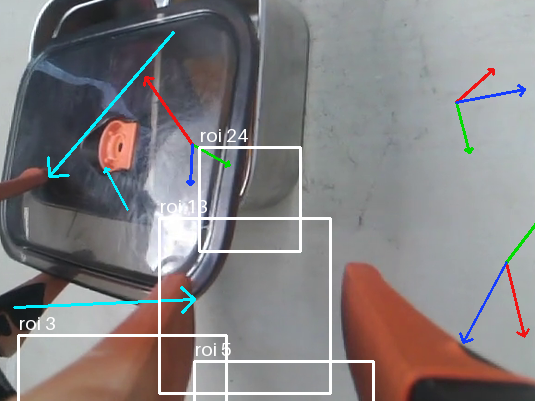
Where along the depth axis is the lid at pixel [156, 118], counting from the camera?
0.230 metres

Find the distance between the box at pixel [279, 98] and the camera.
0.245 metres

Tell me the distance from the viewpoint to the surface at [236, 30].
0.205 metres

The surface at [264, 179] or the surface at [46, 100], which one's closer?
the surface at [264, 179]

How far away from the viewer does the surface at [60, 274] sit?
0.257 metres

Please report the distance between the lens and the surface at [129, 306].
0.369 metres

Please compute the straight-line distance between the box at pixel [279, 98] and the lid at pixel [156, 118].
0.067 metres

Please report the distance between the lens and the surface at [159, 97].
0.230 metres

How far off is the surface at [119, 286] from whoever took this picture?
0.229 metres

